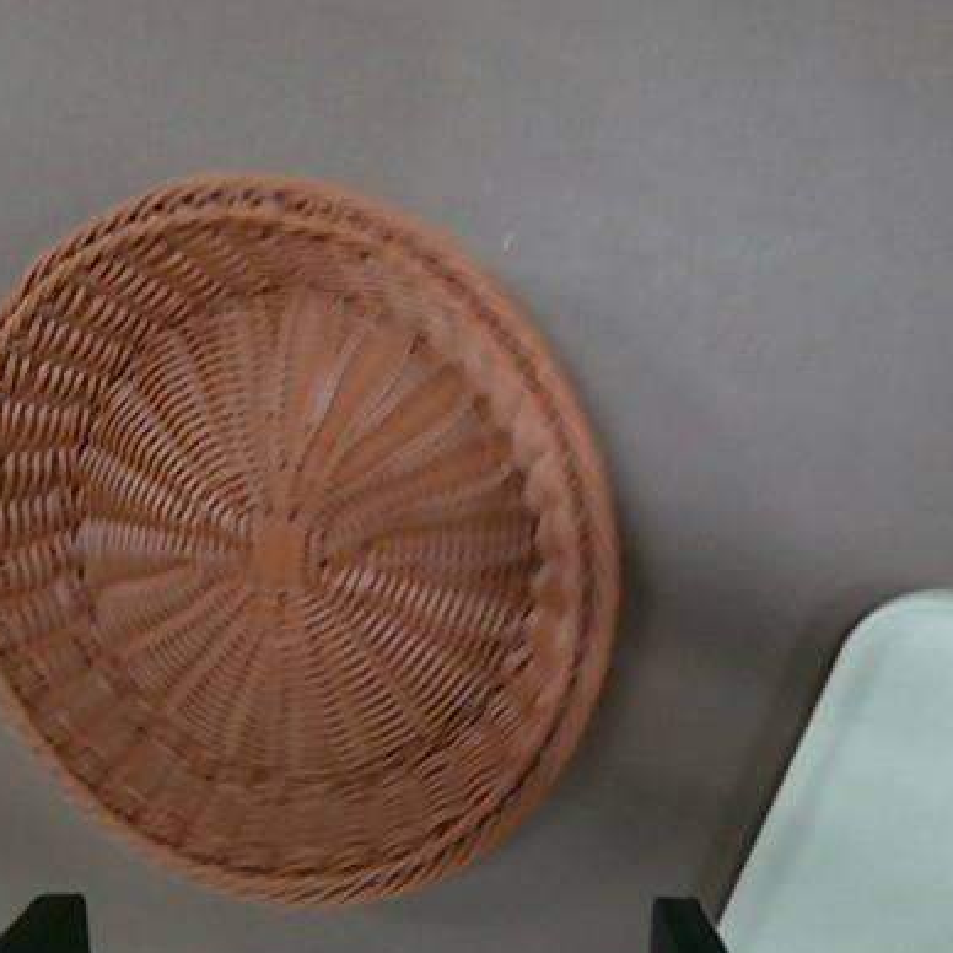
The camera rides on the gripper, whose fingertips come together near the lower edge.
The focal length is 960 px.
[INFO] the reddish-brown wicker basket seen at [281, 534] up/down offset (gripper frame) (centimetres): 3.9 up
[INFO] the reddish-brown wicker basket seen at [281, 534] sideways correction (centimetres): 5.9 left
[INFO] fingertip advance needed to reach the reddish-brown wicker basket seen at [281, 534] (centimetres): 26.0
